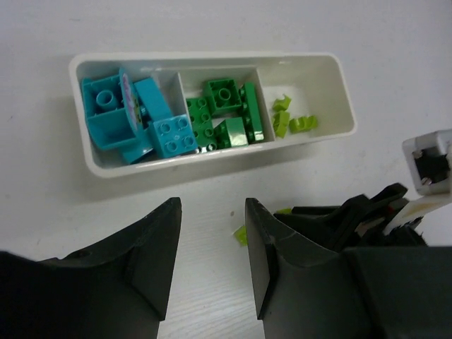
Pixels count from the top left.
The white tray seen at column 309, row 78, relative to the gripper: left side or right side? right
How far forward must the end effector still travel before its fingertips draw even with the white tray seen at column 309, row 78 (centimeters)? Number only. 23.0
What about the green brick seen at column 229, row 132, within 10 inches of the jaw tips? yes
